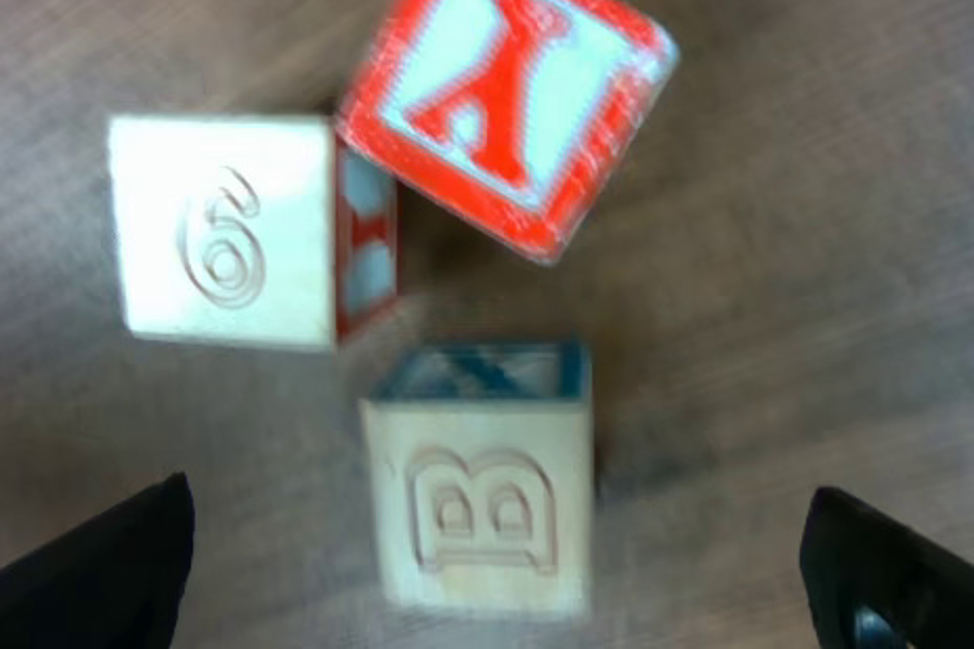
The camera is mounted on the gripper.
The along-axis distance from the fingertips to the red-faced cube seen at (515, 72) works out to 1.0 centimetres.
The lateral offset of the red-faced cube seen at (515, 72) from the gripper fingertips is 0.2 centimetres to the right.
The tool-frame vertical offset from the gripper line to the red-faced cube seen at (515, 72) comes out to 5.9 centimetres up.
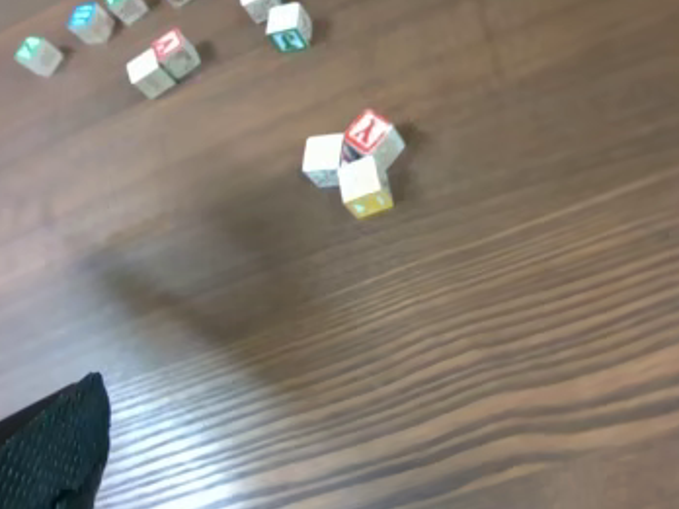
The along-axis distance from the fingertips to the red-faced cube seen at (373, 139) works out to 36.5 centimetres.
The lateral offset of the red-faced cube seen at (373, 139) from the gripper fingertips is 3.2 centimetres to the left.
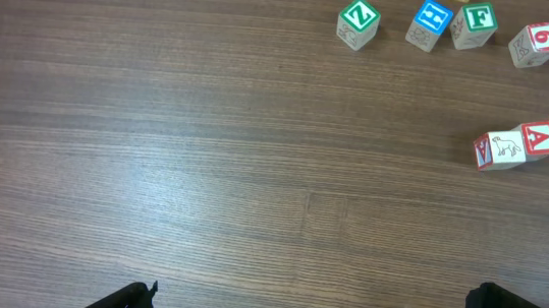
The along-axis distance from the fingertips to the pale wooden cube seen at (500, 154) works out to 20.1 centimetres.
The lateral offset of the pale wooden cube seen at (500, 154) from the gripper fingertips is 16.1 centimetres to the right.
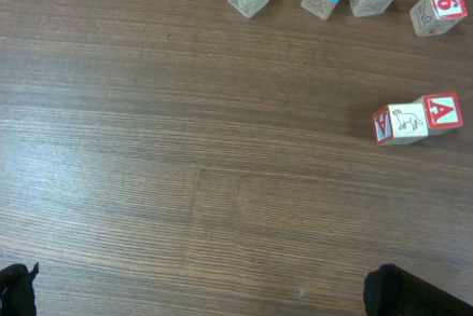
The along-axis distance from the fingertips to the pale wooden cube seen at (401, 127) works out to 20.1 centimetres.
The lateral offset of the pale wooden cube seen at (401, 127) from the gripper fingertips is 16.1 centimetres to the right.
